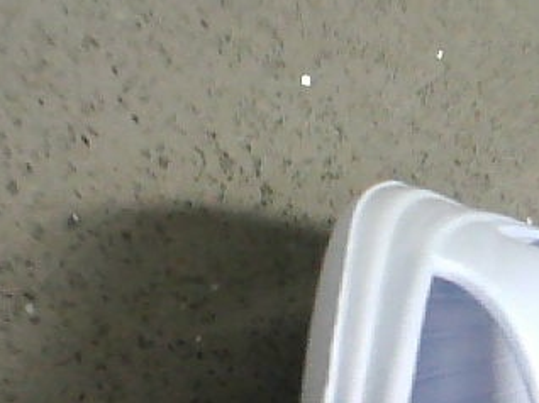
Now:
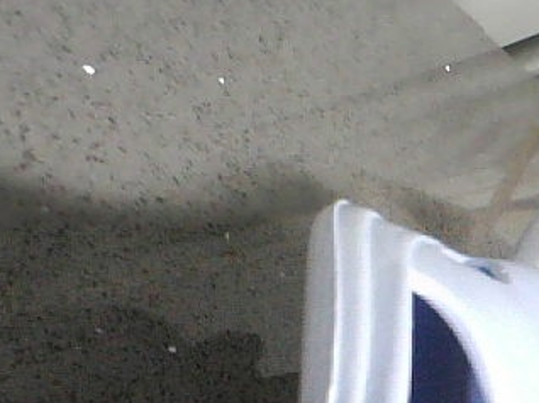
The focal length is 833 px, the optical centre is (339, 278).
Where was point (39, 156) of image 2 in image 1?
[278, 187]
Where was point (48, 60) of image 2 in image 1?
[266, 80]
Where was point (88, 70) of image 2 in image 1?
[307, 80]
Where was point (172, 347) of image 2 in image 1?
hidden
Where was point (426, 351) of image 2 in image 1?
moved
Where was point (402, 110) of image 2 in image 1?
out of view
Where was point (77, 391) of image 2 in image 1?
out of view
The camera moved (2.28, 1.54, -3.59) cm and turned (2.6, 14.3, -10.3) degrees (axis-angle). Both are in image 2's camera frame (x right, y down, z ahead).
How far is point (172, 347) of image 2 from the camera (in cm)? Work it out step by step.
In image 1: hidden, so can't triangulate
Estimated depth ~ 31.3 cm
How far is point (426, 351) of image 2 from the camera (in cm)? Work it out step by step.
In image 1: it moved, so can't triangulate
Estimated depth ~ 15.0 cm
